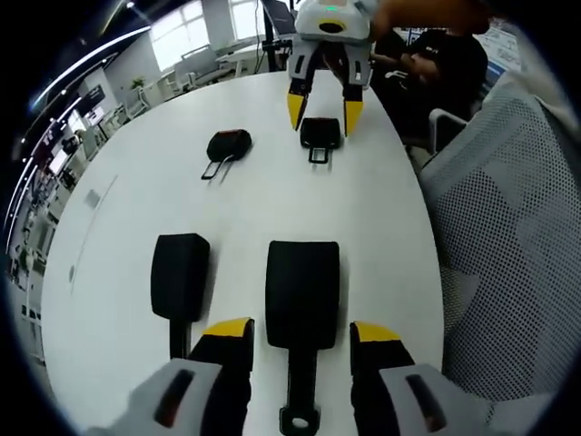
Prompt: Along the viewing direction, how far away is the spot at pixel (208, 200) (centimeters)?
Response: 19.7 cm

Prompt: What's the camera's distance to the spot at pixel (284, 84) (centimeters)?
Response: 37.5 cm

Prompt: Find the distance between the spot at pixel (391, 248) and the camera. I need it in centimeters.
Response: 15.8 cm

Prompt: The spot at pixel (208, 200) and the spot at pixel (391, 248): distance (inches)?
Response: 7.7 in

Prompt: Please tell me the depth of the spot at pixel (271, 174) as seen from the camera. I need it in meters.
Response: 0.208 m

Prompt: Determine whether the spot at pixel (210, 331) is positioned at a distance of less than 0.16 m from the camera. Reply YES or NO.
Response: YES

